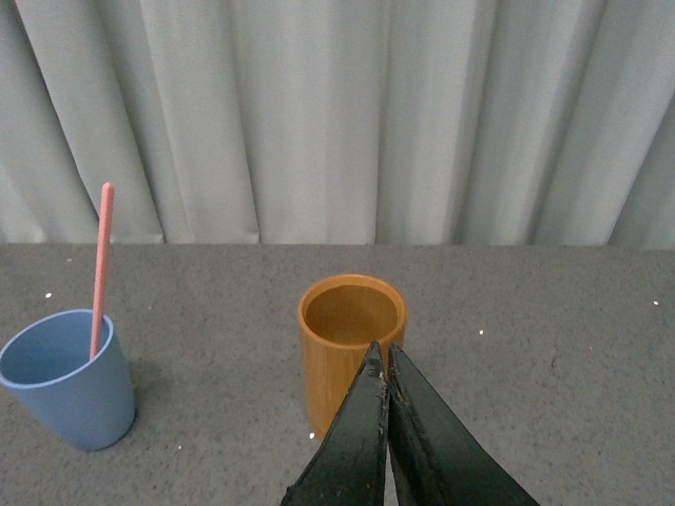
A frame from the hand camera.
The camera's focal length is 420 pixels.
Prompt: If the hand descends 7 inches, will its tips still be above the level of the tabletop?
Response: yes

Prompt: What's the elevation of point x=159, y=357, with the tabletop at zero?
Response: Its height is 0.0 inches.

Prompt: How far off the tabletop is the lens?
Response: It's 13.4 inches up.

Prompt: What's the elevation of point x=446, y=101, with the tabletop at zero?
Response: It's 8.0 inches up.

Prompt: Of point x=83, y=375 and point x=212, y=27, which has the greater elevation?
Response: It's point x=212, y=27.

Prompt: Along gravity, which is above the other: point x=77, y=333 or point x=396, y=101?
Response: It's point x=396, y=101.

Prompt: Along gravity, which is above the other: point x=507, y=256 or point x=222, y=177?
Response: It's point x=222, y=177.

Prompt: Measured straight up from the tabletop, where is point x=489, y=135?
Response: It's 5.7 inches up.

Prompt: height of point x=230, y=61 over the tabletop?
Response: It's 9.7 inches up.

